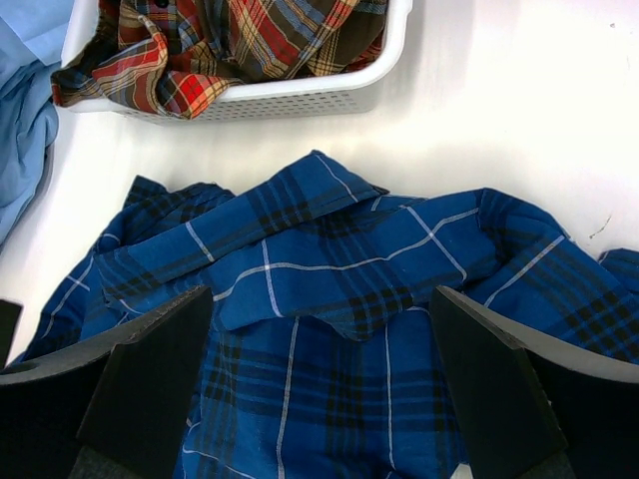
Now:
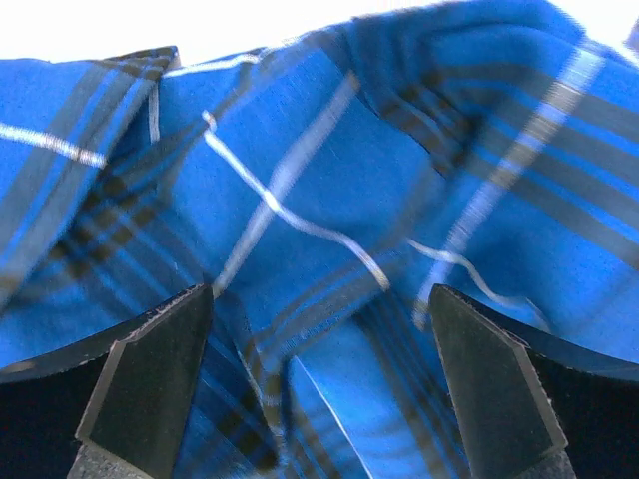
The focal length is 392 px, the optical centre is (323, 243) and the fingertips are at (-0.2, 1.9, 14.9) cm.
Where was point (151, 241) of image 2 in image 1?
[354, 239]
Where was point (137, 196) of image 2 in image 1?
[356, 225]
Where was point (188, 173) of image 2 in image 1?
[385, 222]
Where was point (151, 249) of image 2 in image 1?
[353, 241]
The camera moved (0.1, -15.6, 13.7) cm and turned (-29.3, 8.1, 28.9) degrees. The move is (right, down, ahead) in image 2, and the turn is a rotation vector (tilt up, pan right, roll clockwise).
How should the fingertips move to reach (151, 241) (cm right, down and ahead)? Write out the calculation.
Match in image 1: (354, 239)
Lens distortion: small
With the camera's turn undone = (354, 239) rotated by (29.3, -8.1, -28.9) degrees = (237, 25)
Disparity in y = 25 - 241 = -216 px
Pixels from centre = 25 - 243 = -218 px
Depth = (focal length × move down - pixels from centre × move ahead) / disparity = (392 × (-15.6) - (-218) × 13.7) / (-216) = (-6115.2 - (-2986.6)) / (-216) = -3128.6 / (-216) = 14.5 cm
Right of the camera = (x - centre x) × depth / focal length = (151 - 323) × 14.5 / 392 = -6.4 cm
Down from the camera = (y - centre y) × depth / focal length = (241 - 243) × 14.5 / 392 = -0.1 cm
Offset = (right, down, depth) - fingertips = (-6.4, -0.1, 14.5) - (-0.2, 1.9, 14.9) = (-6.2, -2.0, -0.4) cm
If I closed now, would that point be between the fingertips? no
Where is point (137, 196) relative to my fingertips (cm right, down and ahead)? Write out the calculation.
Match in image 1: (356, 225)
Lens distortion: small
With the camera's turn undone = (356, 225) rotated by (29.3, -8.1, -28.9) degrees = (231, 6)
Disparity in y = 6 - 196 = -190 px
Pixels from centre = 6 - 243 = -237 px
Depth = (focal length × move down - pixels from centre × move ahead) / disparity = (392 × (-15.6) - (-237) × 13.7) / (-190) = (-6115.2 - (-3246.9)) / (-190) = -2868.3 / (-190) = 15.1 cm
Right of the camera = (x - centre x) × depth / focal length = (137 - 323) × 15.1 / 392 = -7.2 cm
Down from the camera = (y - centre y) × depth / focal length = (196 - 243) × 15.1 / 392 = -1.8 cm
Offset = (right, down, depth) - fingertips = (-7.2, -1.8, 15.1) - (-0.2, 1.9, 14.9) = (-7.0, -3.7, 0.2) cm
If I closed now, would that point be between the fingertips? no
